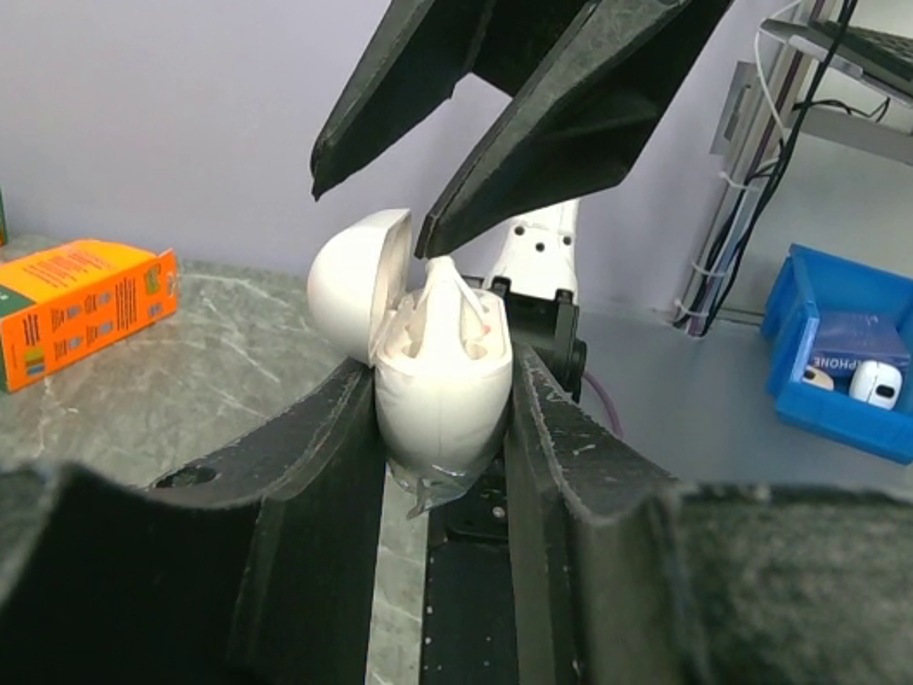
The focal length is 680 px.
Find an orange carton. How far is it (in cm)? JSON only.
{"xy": [28, 317], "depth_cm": 50.5}
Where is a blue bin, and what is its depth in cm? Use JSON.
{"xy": [898, 426], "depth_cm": 62.8}
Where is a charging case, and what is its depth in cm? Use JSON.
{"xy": [436, 343], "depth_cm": 11.4}
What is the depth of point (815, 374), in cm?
71.7
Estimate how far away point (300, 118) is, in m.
0.723
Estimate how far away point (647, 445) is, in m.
0.603
